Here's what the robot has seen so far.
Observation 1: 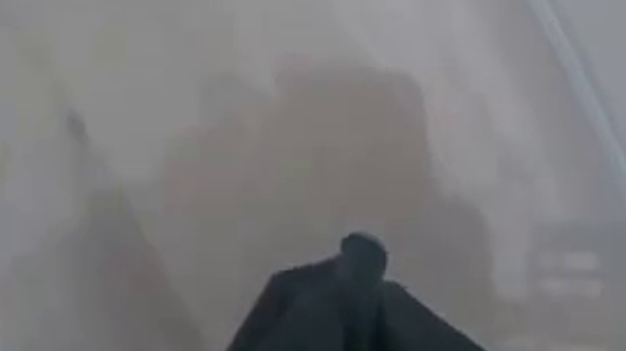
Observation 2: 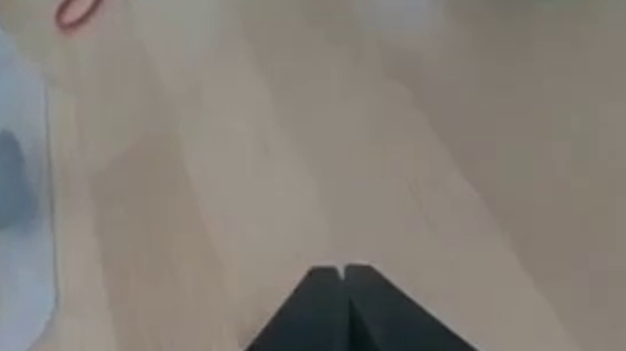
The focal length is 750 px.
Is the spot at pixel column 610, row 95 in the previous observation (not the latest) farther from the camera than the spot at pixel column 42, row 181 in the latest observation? Nope.
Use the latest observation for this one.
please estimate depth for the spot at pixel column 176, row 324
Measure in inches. 10.8 inches.
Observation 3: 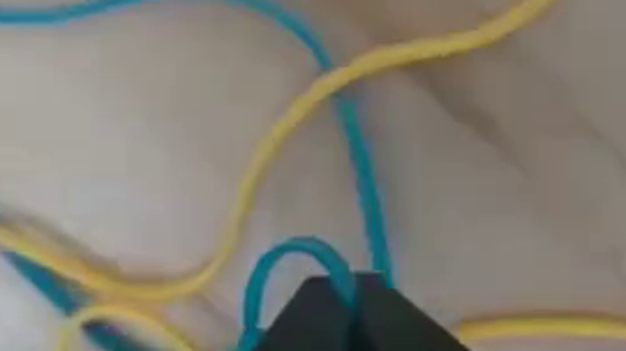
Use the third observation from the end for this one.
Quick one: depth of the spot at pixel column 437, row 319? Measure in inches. 3.4 inches.
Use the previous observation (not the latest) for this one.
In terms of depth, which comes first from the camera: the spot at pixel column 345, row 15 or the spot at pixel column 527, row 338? The spot at pixel column 527, row 338.
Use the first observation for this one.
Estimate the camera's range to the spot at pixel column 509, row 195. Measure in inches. 4.8 inches.
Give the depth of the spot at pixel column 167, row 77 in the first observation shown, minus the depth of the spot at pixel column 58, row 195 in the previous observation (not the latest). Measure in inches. -8.7 inches.
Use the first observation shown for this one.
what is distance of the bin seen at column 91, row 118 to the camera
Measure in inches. 4.9 inches.
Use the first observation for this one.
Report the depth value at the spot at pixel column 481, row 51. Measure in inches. 4.8 inches.
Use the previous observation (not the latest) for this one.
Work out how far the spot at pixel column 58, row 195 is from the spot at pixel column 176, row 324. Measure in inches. 4.2 inches.
